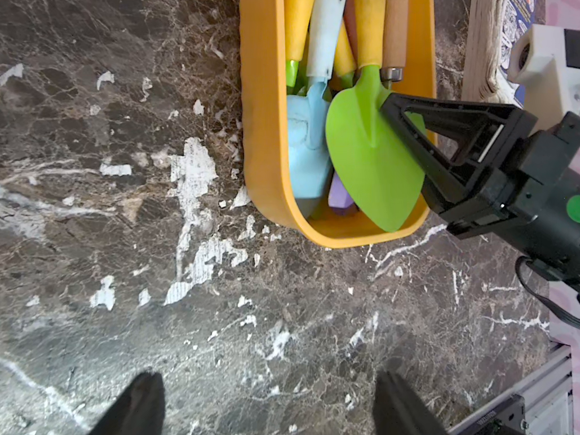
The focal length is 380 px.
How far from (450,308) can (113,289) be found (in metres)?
0.384

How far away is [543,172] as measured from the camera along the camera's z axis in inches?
8.33

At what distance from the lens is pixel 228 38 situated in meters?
0.264

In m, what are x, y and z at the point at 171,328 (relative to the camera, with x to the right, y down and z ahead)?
(-0.079, 0.067, 0.251)

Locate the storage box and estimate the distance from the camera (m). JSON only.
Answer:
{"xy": [247, 75], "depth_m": 0.254}

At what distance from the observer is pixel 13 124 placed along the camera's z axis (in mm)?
188

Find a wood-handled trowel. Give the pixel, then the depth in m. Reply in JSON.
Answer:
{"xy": [396, 11], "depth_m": 0.275}

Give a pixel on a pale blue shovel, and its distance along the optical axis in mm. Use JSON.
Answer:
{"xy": [308, 158], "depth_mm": 264}

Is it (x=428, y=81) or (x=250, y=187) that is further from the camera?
(x=428, y=81)

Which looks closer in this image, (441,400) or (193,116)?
(193,116)

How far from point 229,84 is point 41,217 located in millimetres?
146

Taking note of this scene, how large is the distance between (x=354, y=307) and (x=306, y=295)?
2.47 inches

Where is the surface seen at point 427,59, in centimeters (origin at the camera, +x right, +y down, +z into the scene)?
(11.1, -12.1, 30.5)

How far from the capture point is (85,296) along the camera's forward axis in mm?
217

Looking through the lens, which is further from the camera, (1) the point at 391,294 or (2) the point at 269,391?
(1) the point at 391,294

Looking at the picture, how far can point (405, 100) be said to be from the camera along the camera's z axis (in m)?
0.261

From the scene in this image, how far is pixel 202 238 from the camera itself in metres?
0.261

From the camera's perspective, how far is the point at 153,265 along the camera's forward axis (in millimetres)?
240

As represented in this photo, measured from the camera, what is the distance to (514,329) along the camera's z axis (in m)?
0.580

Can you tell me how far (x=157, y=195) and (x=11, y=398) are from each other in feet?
0.409
